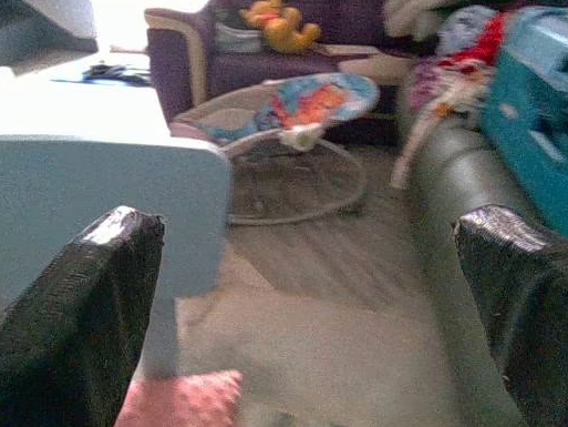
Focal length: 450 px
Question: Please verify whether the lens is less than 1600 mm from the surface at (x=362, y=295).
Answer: yes

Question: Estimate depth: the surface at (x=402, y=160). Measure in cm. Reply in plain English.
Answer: Seen from the camera, the surface at (x=402, y=160) lies at a depth of 115.0 cm.

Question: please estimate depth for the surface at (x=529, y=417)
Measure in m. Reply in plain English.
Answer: The camera is separated from the surface at (x=529, y=417) by 0.082 m.

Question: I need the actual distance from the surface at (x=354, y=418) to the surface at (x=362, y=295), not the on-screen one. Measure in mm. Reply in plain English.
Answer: Straight-line distance, the surface at (x=354, y=418) to the surface at (x=362, y=295): 327 mm.

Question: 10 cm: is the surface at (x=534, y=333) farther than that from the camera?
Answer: no

